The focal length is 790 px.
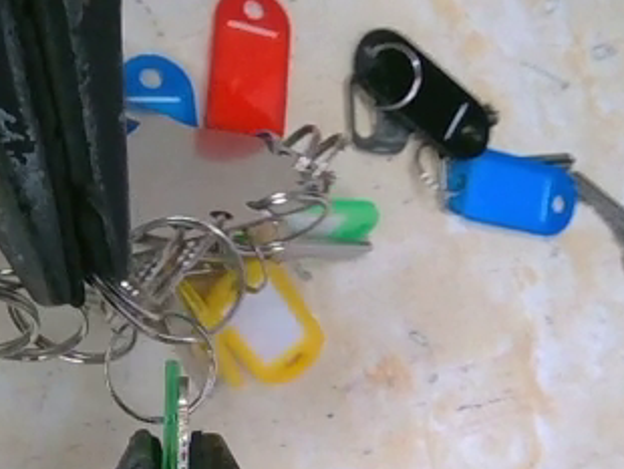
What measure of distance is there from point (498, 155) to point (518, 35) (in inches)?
1.64

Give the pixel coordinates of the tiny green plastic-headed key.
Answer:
[172,405]

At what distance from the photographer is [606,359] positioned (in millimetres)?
273

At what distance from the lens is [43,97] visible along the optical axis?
8.6 centimetres

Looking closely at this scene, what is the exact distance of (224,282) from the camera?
198mm

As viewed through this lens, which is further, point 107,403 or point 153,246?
point 107,403

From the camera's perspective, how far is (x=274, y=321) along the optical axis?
21.9 centimetres

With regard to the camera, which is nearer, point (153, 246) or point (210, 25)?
point (153, 246)

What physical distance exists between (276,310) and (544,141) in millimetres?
107

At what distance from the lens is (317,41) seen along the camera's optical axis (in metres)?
0.23

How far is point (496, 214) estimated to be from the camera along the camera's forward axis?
250 mm

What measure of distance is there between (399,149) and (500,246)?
0.05m

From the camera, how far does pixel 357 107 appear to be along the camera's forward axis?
0.24 meters

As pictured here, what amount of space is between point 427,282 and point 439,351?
0.069ft

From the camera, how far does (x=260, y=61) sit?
8.54 inches

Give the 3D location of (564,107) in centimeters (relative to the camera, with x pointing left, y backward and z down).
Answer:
(-8.0, -27.2, -3.9)

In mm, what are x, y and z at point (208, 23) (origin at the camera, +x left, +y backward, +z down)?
(28, -218, -56)

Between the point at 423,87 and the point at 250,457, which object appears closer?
the point at 250,457
